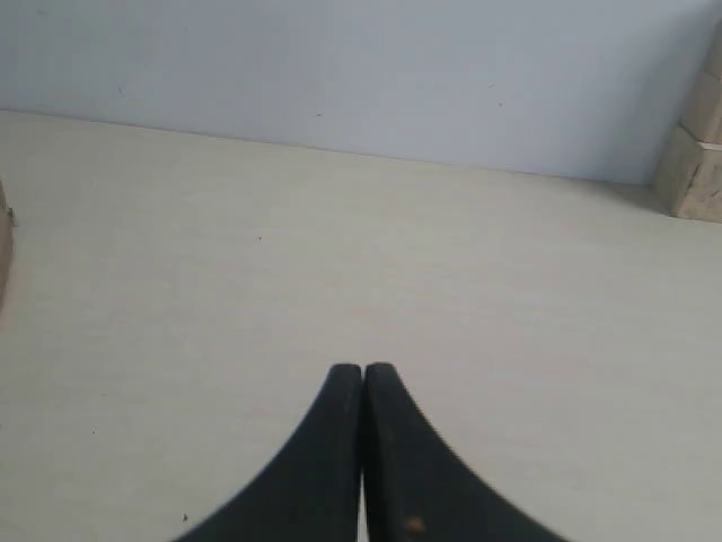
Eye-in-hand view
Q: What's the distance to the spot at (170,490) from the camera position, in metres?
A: 0.291 m.
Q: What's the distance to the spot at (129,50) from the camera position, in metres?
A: 0.646 m.
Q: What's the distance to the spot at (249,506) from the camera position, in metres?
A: 0.068 m.
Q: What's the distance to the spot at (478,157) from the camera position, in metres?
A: 0.672 m.
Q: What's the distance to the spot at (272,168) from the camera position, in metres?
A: 0.624 m.
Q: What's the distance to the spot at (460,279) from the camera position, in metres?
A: 0.473 m.
